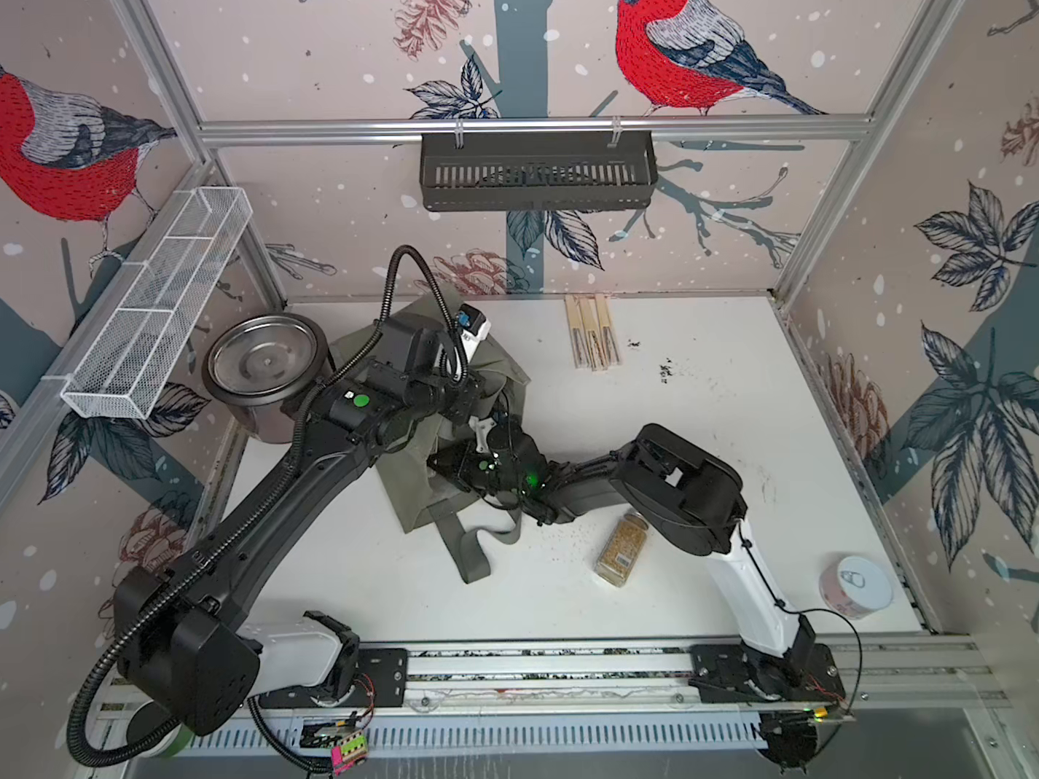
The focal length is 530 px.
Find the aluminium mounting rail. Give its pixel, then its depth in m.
(882, 674), 0.763 m
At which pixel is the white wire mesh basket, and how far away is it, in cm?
(177, 272), 84.5 cm
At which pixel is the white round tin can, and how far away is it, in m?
(850, 586), 0.774 m
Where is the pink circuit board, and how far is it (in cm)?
(347, 745), 67.7 cm
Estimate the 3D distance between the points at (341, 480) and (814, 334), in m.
1.061
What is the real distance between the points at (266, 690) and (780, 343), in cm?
110.5
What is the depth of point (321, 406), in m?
0.532
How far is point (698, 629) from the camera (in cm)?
78.6
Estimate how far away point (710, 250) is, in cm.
119.2
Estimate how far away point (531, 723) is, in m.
0.720
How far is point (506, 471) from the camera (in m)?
0.795
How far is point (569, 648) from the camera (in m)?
0.781
